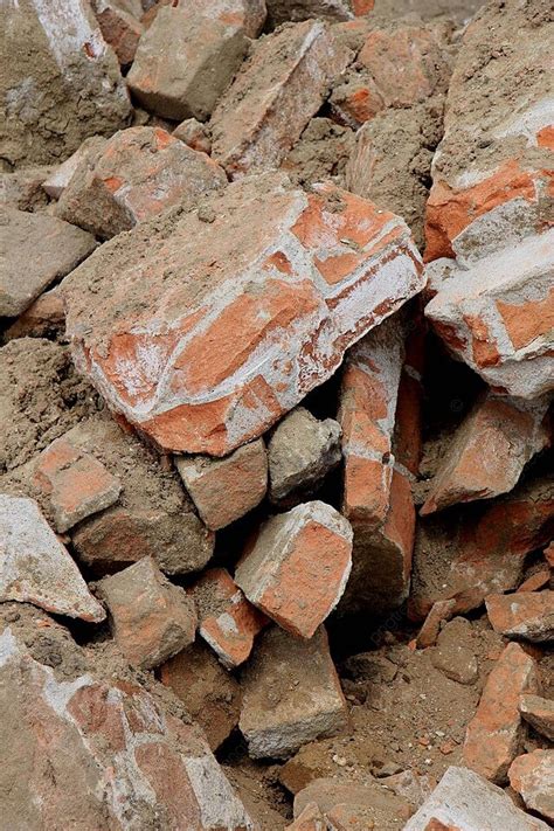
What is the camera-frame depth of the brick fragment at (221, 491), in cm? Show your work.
Edge pixels: (182, 482), (268, 463)
True size across the line of sight ≈ 27.1 cm
Size in pixels = √((268 - 182)² + (482 - 463)²) = 88 px
Focal length ≈ 1030 px
Depth = focal length × true size / size in pixels = 1030 × 27.1 / 88 = 317.2 cm
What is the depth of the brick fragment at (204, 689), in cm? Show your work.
Edge pixels: (178, 654), (234, 730)
True size across the line of sight ≈ 30.0 cm
Size in pixels = √((234 - 178)² + (730 - 654)²) = 94 px
Depth = focal length × true size / size in pixels = 1030 × 30.0 / 94 = 328.7 cm
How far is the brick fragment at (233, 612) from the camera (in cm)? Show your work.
Edge pixels: (196, 582), (251, 652)
True size across the line of sight ≈ 28.2 cm
Size in pixels = √((251 - 196)² + (652 - 582)²) = 89 px
Depth = focal length × true size / size in pixels = 1030 × 28.2 / 89 = 326.4 cm
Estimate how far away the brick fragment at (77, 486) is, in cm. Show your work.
Edge pixels: (52, 443), (95, 514)
True size across the line of sight ≈ 26.0 cm
Size in pixels = √((95 - 52)² + (514 - 443)²) = 83 px
Depth = focal length × true size / size in pixels = 1030 × 26.0 / 83 = 322.7 cm
